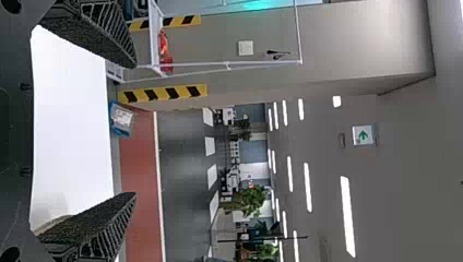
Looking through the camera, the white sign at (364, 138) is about 284 centimeters away.
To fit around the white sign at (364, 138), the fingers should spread 24 centimeters.
